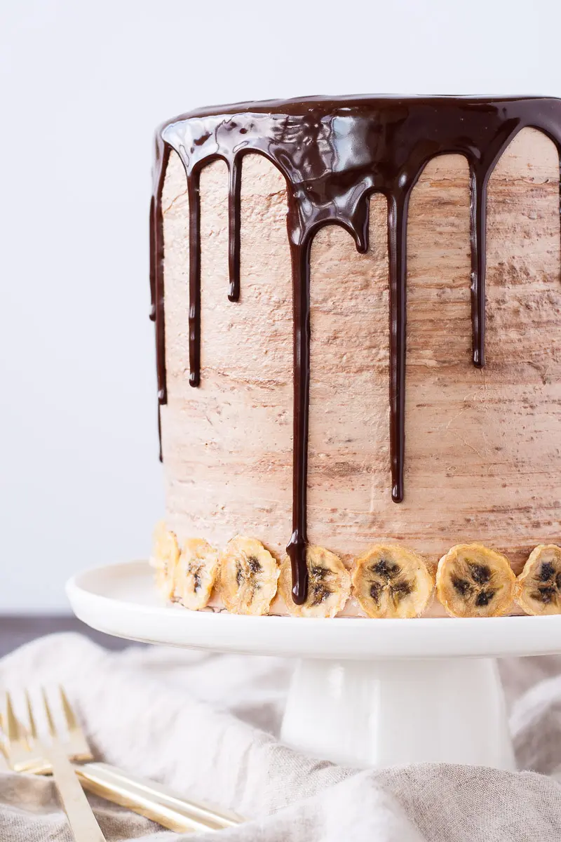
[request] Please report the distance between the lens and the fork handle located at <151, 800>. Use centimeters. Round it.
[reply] about 51 centimeters
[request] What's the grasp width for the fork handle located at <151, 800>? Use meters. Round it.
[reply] about 0.01 meters
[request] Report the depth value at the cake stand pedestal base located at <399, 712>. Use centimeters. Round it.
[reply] about 53 centimeters
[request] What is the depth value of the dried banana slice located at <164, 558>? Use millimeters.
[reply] about 549 millimeters
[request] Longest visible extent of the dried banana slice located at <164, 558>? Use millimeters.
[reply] about 27 millimeters
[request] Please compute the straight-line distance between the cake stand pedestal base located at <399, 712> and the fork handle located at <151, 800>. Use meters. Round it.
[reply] about 0.09 meters
